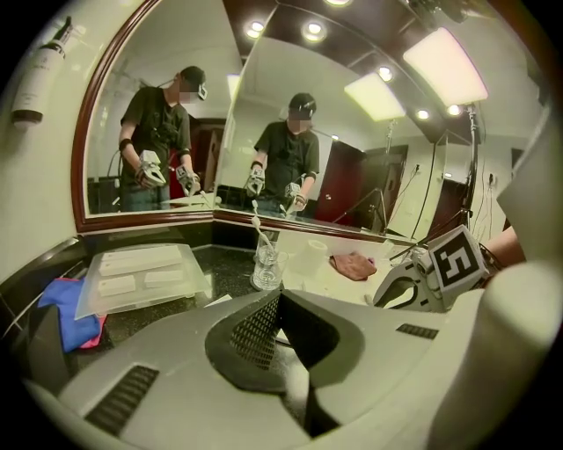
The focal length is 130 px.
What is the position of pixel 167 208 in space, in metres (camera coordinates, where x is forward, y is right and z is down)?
(0.297, -0.301, -0.039)

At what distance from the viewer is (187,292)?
20.1 cm

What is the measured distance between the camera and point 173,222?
315 mm

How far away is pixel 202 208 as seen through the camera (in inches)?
14.89

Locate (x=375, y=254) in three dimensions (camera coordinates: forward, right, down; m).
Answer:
(0.597, 0.509, 0.166)

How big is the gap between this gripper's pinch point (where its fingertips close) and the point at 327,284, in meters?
0.34

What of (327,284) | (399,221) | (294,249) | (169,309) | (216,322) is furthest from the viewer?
(399,221)

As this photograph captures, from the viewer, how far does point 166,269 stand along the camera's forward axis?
0.22m

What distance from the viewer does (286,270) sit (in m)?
0.41

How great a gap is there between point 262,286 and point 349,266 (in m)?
0.36

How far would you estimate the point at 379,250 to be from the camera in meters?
0.59

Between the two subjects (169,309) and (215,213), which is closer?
(169,309)

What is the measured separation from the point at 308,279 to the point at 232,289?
227mm

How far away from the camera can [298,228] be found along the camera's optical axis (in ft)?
1.58

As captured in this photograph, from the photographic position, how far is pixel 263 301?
8.3 cm

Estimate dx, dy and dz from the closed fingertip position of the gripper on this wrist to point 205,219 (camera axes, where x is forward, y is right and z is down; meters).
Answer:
(0.283, -0.242, -0.065)

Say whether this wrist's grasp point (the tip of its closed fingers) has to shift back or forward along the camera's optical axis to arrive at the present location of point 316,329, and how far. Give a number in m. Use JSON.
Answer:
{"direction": "back", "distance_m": 0.051}

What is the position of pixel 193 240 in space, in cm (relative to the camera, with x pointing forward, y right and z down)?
(38.5, -27.4, 5.7)

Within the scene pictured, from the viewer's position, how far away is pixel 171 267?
235 millimetres

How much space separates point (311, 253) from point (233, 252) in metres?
0.26

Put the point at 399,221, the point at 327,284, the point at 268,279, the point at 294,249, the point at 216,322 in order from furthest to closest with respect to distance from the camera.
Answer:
the point at 399,221 → the point at 294,249 → the point at 327,284 → the point at 268,279 → the point at 216,322

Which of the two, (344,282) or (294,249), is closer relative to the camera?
(344,282)

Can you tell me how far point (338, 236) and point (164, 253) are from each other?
1.939 feet

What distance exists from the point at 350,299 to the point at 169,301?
0.46m

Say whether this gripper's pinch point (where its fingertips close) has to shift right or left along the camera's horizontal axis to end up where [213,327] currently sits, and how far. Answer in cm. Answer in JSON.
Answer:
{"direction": "left", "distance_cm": 3.7}

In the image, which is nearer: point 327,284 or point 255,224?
point 255,224

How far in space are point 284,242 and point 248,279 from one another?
0.663 feet
